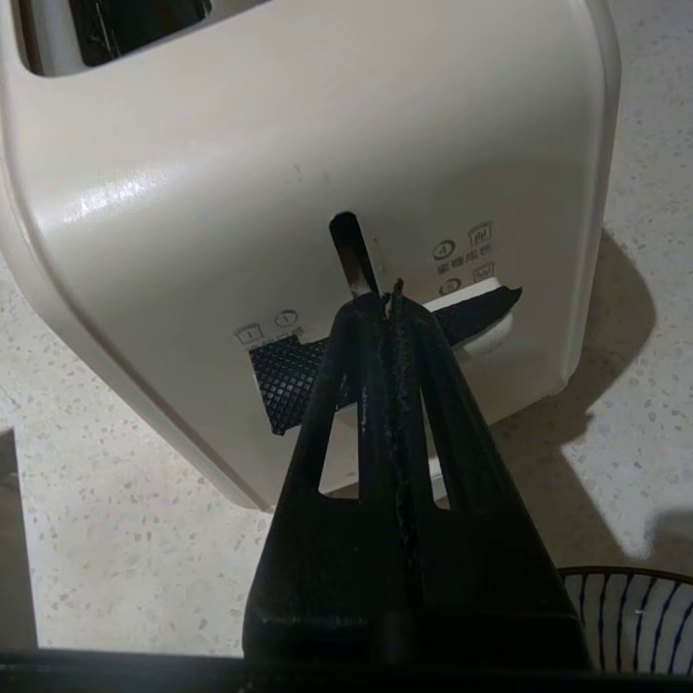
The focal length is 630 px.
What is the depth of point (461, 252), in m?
0.13
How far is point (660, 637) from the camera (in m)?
0.19
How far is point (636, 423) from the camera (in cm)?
23.6
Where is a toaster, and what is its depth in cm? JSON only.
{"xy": [215, 131], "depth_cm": 11.1}
